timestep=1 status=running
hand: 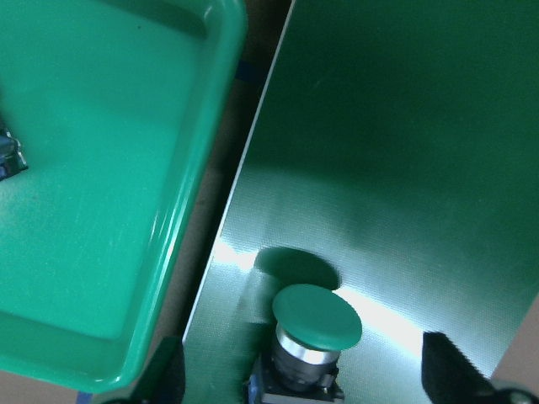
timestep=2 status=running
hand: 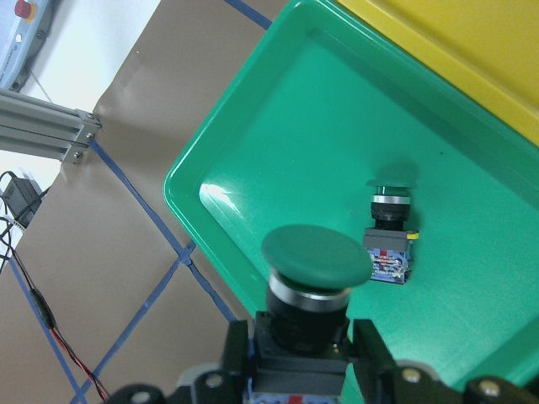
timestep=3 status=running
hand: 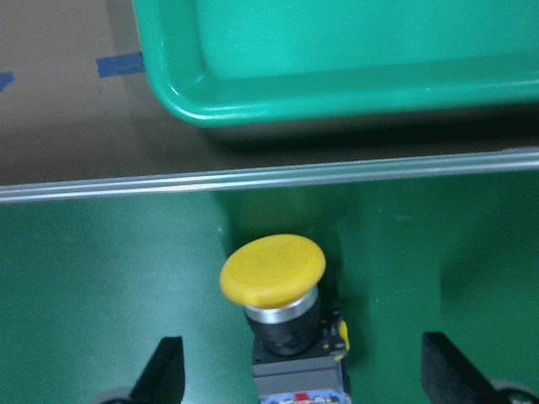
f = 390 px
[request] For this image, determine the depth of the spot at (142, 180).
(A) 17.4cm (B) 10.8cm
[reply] (A)
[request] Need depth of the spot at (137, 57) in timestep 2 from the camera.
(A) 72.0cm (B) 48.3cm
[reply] (B)
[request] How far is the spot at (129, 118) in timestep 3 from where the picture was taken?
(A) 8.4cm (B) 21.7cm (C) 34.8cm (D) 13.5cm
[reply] (B)
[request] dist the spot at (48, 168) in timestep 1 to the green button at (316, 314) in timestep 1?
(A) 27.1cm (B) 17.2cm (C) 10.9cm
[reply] (B)
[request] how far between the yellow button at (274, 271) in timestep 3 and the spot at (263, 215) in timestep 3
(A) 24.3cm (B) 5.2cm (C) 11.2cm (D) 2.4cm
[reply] (D)
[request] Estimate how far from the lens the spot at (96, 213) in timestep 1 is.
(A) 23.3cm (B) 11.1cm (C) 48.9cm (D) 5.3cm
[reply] (A)
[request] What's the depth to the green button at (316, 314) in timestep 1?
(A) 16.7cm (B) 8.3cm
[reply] (A)
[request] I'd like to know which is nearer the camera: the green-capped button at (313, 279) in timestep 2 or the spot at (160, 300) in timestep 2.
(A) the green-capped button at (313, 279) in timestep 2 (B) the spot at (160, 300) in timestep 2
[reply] (A)
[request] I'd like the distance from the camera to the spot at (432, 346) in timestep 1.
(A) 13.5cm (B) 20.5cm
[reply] (A)
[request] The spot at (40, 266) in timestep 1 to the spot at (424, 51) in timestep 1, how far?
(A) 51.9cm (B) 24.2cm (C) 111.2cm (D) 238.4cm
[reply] (B)
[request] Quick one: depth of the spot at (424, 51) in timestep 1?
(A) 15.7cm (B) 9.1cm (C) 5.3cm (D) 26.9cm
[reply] (A)
